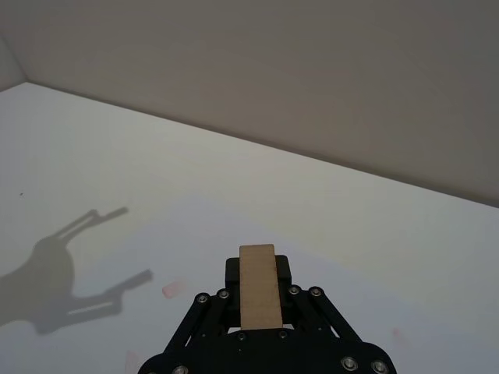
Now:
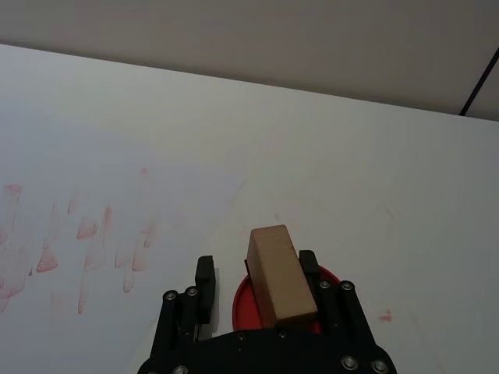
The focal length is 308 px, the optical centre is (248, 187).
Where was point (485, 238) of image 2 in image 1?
out of view
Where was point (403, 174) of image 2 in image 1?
out of view
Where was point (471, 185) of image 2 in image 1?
out of view
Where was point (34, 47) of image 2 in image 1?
[210, 127]
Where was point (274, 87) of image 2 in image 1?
out of view
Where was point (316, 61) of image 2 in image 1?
out of view
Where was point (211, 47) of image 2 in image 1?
[424, 157]
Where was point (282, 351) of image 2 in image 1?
on the gripper
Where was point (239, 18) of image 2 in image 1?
[481, 136]
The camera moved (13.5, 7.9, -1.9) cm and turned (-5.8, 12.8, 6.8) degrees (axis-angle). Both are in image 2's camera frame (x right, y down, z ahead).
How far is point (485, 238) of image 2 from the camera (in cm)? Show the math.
Same point in image 1: out of view, so can't triangulate
Estimated depth: about 20.5 cm
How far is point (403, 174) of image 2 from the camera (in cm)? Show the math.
Same point in image 1: out of view, so can't triangulate
Estimated depth: about 24.5 cm
